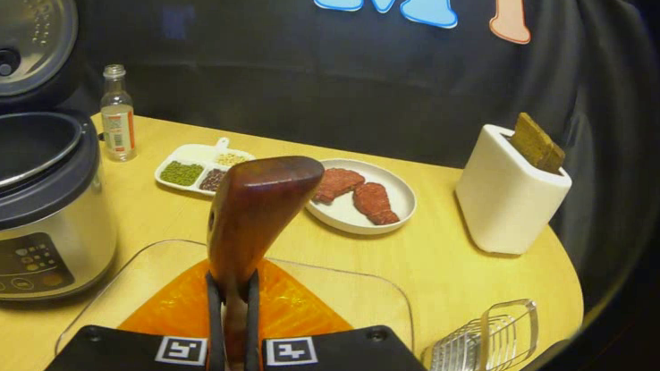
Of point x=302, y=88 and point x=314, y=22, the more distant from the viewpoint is point x=302, y=88.
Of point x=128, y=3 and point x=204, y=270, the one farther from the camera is point x=128, y=3.
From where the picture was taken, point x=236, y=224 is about 8.4 centimetres away.
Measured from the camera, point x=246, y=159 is 53.0 centimetres away.
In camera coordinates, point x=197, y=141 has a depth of 57.7 centimetres.
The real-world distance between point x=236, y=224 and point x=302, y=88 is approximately 62.4 centimetres.
